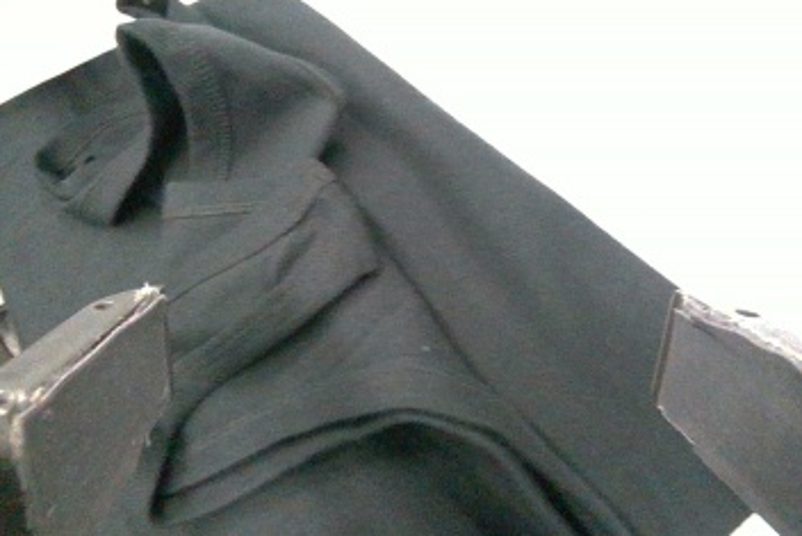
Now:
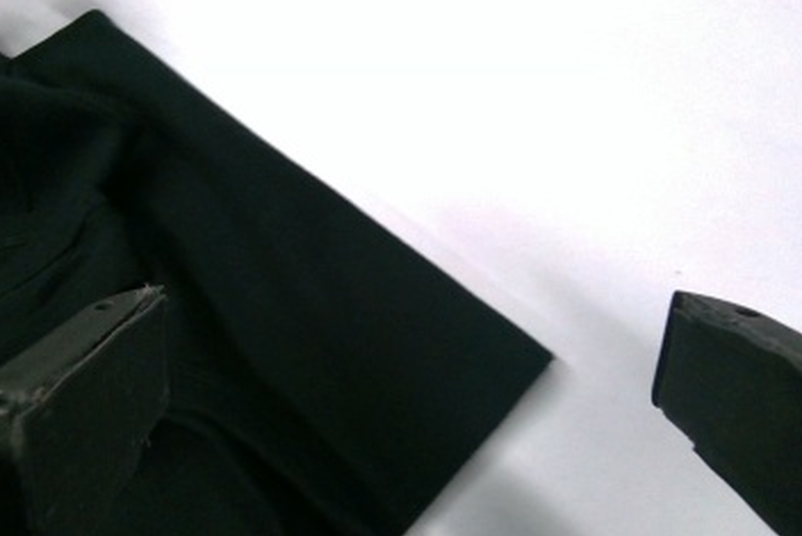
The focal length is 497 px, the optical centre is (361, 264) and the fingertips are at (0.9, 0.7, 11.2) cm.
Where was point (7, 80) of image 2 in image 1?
[236, 39]
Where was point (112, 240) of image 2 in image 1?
[349, 222]
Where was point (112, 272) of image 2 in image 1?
[351, 256]
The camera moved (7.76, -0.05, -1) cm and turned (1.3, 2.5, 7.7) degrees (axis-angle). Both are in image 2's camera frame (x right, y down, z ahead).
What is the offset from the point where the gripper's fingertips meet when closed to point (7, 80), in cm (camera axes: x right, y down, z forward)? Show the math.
Match in image 1: (236, 39)
Lens distortion: small
With the camera's turn undone = (236, 39) rotated by (-1.3, -2.5, -7.7) degrees = (186, 70)
Disparity in x = 186 - 7 = 179 px
Pixels from centre = 186 - 361 = -175 px
Depth = (focal length * move right - pixels from centre * move ahead) / disparity = (497 * 7.76 - (-175) * (-1)) / 179 = (3856.72 - 175) / 179 = 3681.72 / 179 = 20.6 cm
Right of the camera = (x - centre x) * depth / focal length = (7 - 361) * 20.6 / 497 = -14.7 cm
Down from the camera = (y - centre y) * depth / focal length = (80 - 264) * 20.6 / 497 = -7.6 cm
Offset = (right, down, depth) - fingertips = (-14.7, -7.6, 20.6) - (0.9, 0.7, 11.2) = (-15.6, -8.3, 9.4) cm
Between the fingers? no
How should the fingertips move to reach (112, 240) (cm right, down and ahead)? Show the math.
Match in image 1: (349, 222)
Lens distortion: small
With the camera's turn undone = (349, 222) rotated by (-1.3, -2.5, -7.7) degrees = (323, 237)
Disparity in x = 323 - 112 = 211 px
Pixels from centre = 323 - 361 = -38 px
Depth = (focal length * move right - pixels from centre * move ahead) / disparity = (497 * 7.76 - (-38) * (-1)) / 211 = (3856.72 - 38) / 211 = 3818.72 / 211 = 18.1 cm
Right of the camera = (x - centre x) * depth / focal length = (112 - 361) * 18.1 / 497 = -9.1 cm
Down from the camera = (y - centre y) * depth / focal length = (240 - 264) * 18.1 / 497 = -0.9 cm
Offset = (right, down, depth) - fingertips = (-9.1, -0.9, 18.1) - (0.9, 0.7, 11.2) = (-10.0, -1.6, 6.9) cm
Between the fingers? no
